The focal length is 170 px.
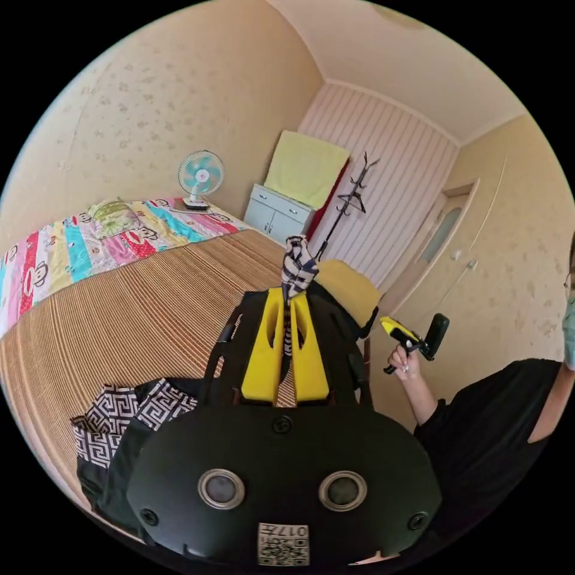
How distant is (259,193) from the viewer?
1.891 metres

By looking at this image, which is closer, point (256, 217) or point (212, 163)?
point (212, 163)

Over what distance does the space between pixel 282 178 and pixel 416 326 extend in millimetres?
2144

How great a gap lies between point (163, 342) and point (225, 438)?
0.451m

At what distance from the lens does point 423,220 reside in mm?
1701

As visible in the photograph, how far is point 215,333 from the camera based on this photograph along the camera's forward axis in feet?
1.496

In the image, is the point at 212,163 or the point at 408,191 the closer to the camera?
the point at 212,163

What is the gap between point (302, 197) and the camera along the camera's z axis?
1.873 meters

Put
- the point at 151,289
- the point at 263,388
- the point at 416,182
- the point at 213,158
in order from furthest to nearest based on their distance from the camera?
the point at 416,182
the point at 213,158
the point at 151,289
the point at 263,388

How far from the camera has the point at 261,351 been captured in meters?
0.077

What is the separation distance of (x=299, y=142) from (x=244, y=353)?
7.853 feet

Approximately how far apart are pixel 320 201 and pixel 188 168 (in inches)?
57.53

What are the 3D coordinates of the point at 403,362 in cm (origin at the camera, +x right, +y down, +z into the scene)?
(26.4, 15.9, 32.8)

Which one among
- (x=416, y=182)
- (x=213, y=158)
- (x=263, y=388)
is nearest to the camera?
(x=263, y=388)

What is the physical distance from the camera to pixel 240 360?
0.238ft

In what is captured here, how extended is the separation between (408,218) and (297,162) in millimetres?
1578

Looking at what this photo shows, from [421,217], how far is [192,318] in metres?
2.590

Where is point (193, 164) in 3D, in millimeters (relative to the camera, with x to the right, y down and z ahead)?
(-707, -938, 890)

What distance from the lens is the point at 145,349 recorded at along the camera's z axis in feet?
1.042

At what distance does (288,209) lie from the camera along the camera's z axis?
184.6 centimetres

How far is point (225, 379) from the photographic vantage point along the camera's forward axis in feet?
0.210

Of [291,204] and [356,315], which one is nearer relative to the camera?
[356,315]

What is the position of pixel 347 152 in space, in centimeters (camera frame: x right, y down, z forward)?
(65.0, -161.5, 147.0)
